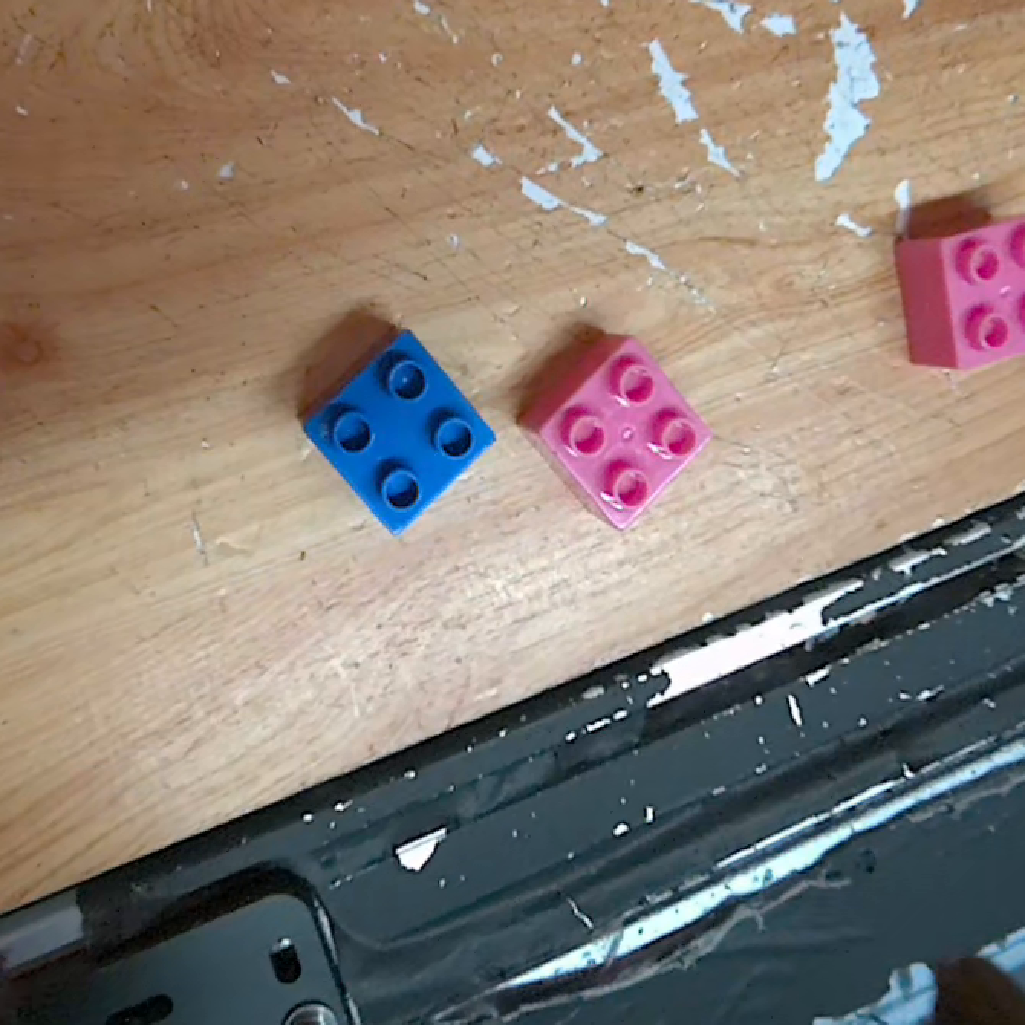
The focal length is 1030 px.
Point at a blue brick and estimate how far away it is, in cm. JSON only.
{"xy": [396, 429], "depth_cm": 22.9}
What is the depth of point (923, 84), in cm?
27.1
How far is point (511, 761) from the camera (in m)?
0.267
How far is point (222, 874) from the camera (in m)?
0.253
